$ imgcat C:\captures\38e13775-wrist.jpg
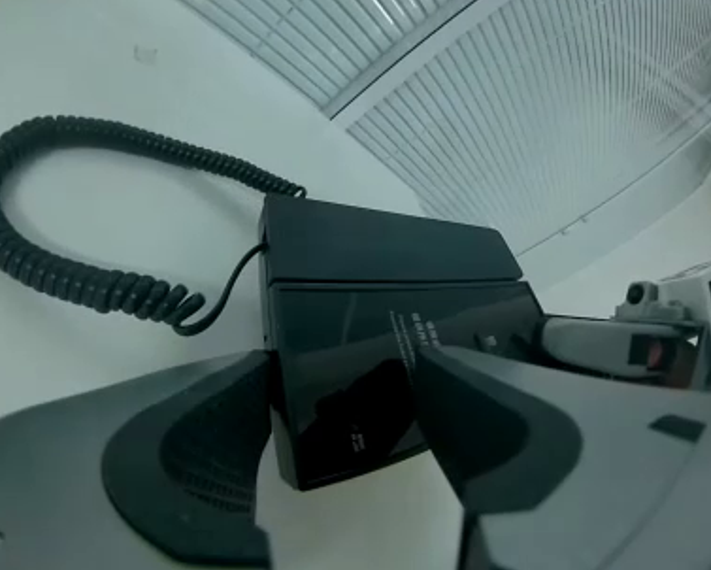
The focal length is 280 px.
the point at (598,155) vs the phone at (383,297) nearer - The phone at (383,297)
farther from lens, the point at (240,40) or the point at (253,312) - The point at (240,40)
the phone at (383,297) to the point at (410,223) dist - 40 mm
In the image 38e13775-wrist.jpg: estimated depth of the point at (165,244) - 126 mm
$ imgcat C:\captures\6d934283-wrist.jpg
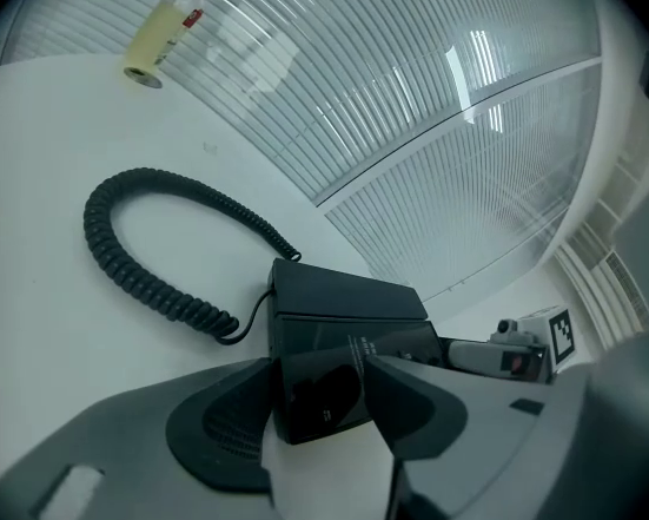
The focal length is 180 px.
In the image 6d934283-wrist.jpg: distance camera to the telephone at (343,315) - 112 mm
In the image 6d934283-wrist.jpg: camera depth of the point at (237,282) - 121 mm
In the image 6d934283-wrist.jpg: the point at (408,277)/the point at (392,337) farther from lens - The point at (408,277)
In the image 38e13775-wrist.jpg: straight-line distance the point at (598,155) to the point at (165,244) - 1090 mm
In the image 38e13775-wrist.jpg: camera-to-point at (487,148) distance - 577 mm
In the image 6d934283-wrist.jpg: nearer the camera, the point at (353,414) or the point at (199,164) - The point at (353,414)
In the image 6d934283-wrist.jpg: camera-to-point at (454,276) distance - 1003 mm
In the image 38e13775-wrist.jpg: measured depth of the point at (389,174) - 512 mm
